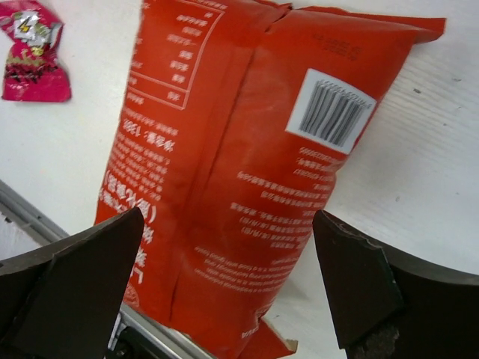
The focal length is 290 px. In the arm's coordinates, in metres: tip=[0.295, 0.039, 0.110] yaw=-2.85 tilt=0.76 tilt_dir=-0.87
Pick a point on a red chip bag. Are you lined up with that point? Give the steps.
Red chip bag: pixel (253, 96)
Where the gripper would land if it went straight down: (232, 212)
Offset right in the image ≈ 0.009 m
Offset up in the image ≈ 0.059 m
Image right, in the arm's axes = (cos(yaw), sin(yaw)) = (cos(-2.85), sin(-2.85)) = (-0.958, -0.287)
Image up, in the arm's axes = (-sin(yaw), cos(yaw)) = (0.287, -0.958)
Move = offset right × image right + offset up × image up = 0.009 × (-0.958, -0.287) + 0.059 × (0.287, -0.958) = (0.008, -0.059) m
Target = tip + move = (0.295, 0.039) + (0.008, -0.059) = (0.303, -0.020) m
Length of the move = √(0.008² + (-0.059)²) = 0.060 m
Lined up (within 0.02 m)? 0.060 ≥ 0.02, so no
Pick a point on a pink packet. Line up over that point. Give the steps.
Pink packet: pixel (34, 78)
Where the gripper would land if it went straight down: (232, 212)
Offset right in the image ≈ -0.256 m
Offset up in the image ≈ 0.093 m
Image right, in the arm's axes = (cos(yaw), sin(yaw)) = (cos(-2.85), sin(-2.85)) = (-0.958, -0.287)
Image up, in the arm's axes = (-sin(yaw), cos(yaw)) = (0.287, -0.958)
Move = offset right × image right + offset up × image up = -0.256 × (-0.958, -0.287) + 0.093 × (0.287, -0.958) = (0.272, -0.016) m
Target = tip + move = (0.295, 0.039) + (0.272, -0.016) = (0.567, 0.023) m
Length of the move = √(0.272² + (-0.016)²) = 0.272 m
Lined up before moving (within 0.02 m)? 0.272 ≥ 0.02, so no
